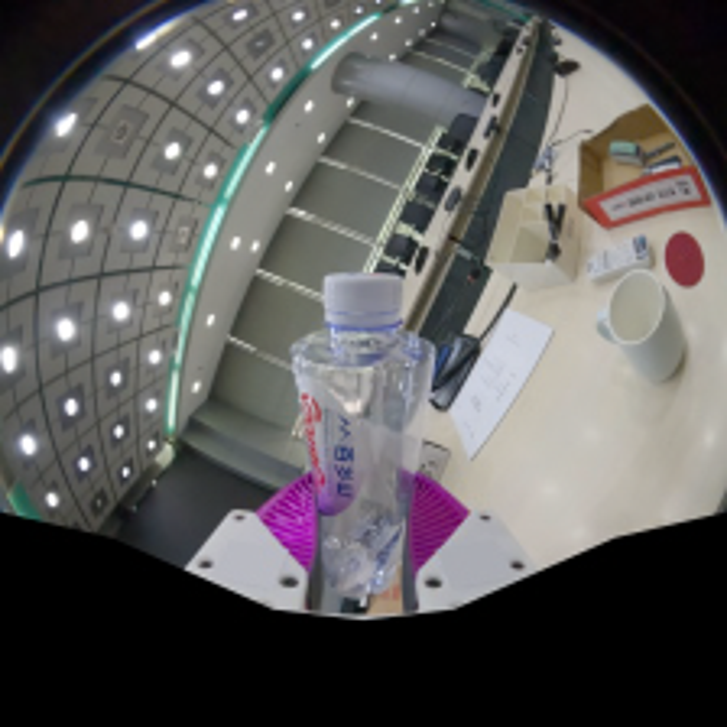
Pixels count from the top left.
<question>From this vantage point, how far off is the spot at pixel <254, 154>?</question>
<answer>Close to 2569 millimeters.</answer>
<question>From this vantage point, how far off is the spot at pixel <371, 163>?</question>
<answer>Close to 4756 millimeters.</answer>
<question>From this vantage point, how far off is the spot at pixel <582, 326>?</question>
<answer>Close to 343 millimeters.</answer>
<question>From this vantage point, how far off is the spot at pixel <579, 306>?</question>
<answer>Close to 361 millimeters.</answer>
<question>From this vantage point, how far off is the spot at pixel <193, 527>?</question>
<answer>Close to 2811 millimeters.</answer>
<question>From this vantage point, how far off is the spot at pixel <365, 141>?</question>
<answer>Close to 4648 millimeters.</answer>
